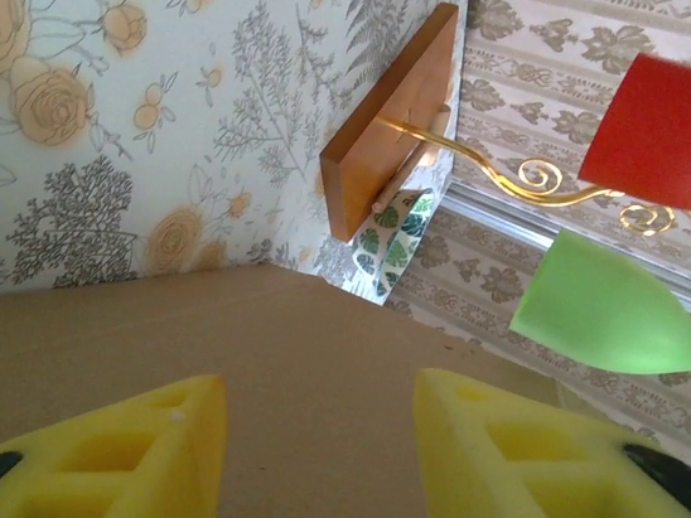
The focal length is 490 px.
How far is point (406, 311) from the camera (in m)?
0.866
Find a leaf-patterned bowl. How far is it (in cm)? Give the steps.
Pixel: (387, 240)
Endpoints: (366, 274), (418, 190)
Span in pixels = sqrt((418 - 366)^2 + (274 - 190)^2) = 99 px
Actual span ≈ 9.5 cm
Distance = focal length * actual span / span in pixels = 490 * 9.5 / 99 = 47.0 cm
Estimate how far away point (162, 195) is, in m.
0.238
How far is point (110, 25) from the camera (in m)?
0.175
